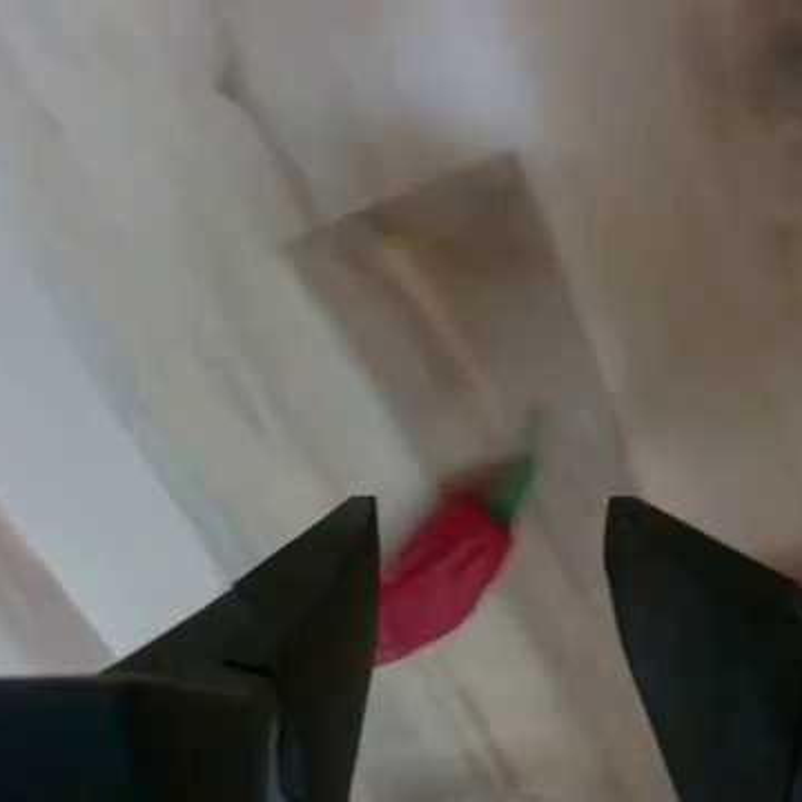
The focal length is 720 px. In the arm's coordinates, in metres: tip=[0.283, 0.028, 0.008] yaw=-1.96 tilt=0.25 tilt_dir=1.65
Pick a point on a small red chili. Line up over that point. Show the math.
Small red chili: pixel (442, 571)
Where the gripper would land: (508, 472)
Error right in the picture ≈ -0.010 m
Error up in the picture ≈ -0.017 m
Picture right, in the arm's axes = (cos(yaw), sin(yaw)) = (cos(-1.96), sin(-1.96)) = (-0.379, -0.925)
Picture up, in the arm's axes = (-sin(yaw), cos(yaw)) = (0.925, -0.379)
Move = error right × picture right + error up × picture up = -0.010 × (-0.379, -0.925) + (-0.017) × (0.925, -0.379) = (-0.012, 0.016) m
New position = tip + move = (0.283, 0.028) + (-0.012, 0.016) = (0.271, 0.044) m
Distance to move = √((-0.012)² + 0.016²) = 0.02000 m
Lined up before the move (within 0.02 m)? 0.02000 ≥ 0.02, so no
